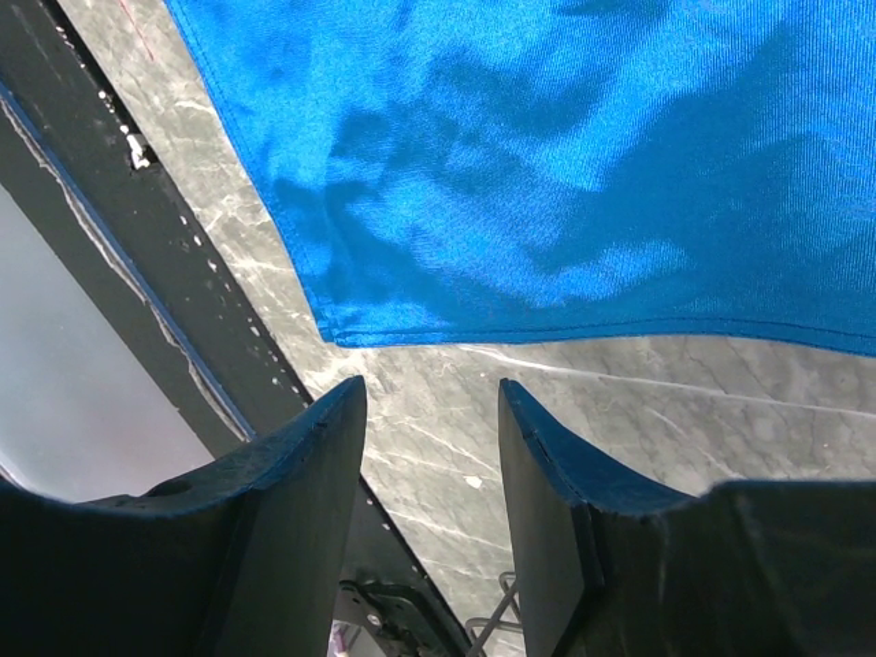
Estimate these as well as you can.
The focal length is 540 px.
### Need the left-right offset of the cloth near 475,170 wrt the fingertips. [millimetres]
Right by 14 mm.

### How far in front of the end effector tip, along its axis, is the cloth near 475,170? [millimetres]
About 74 mm.

